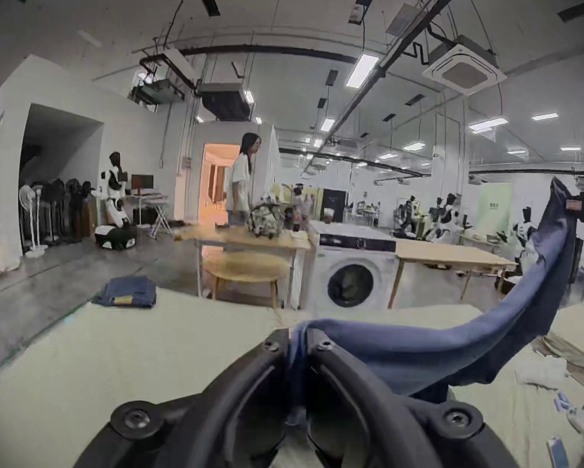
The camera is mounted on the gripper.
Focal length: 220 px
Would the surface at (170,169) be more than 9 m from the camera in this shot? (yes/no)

no

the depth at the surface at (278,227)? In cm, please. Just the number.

161.5

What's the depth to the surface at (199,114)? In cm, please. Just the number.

580.3

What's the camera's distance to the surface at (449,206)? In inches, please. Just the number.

144.0

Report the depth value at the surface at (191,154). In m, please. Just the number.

5.823

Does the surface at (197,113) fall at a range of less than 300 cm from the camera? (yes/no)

no

